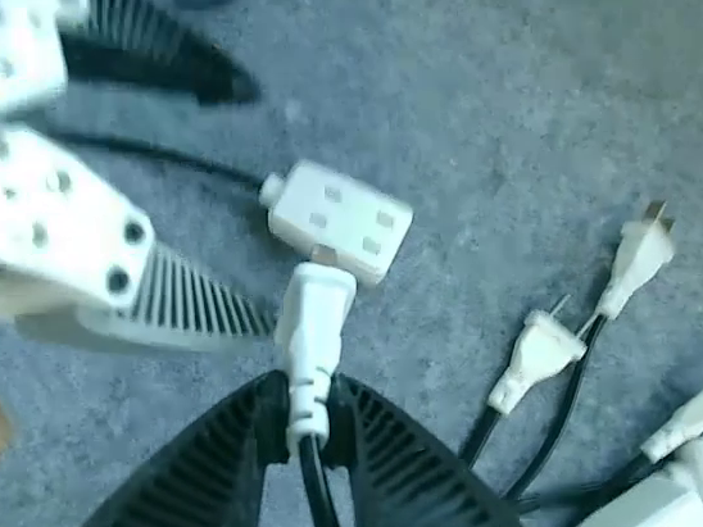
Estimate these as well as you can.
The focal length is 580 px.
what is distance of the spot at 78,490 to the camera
~19.7 cm.
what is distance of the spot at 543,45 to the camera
~26.2 cm.
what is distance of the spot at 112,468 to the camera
~19.9 cm.
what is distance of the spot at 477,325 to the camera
~22.5 cm.
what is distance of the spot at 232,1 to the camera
~25.0 cm.
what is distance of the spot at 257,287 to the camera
~22.0 cm.
